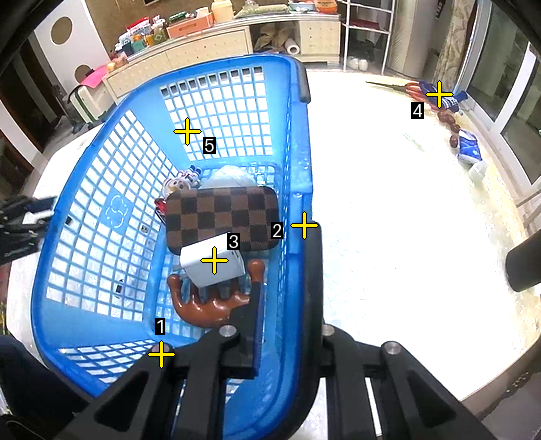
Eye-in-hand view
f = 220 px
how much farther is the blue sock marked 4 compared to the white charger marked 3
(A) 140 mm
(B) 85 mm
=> (A)
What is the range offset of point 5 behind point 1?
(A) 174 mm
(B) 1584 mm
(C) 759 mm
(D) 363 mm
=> (A)
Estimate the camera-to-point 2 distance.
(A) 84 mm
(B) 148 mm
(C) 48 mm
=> (A)
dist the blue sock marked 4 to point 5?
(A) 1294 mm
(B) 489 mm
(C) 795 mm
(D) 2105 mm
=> (B)
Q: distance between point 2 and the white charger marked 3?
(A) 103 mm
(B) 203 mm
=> (A)
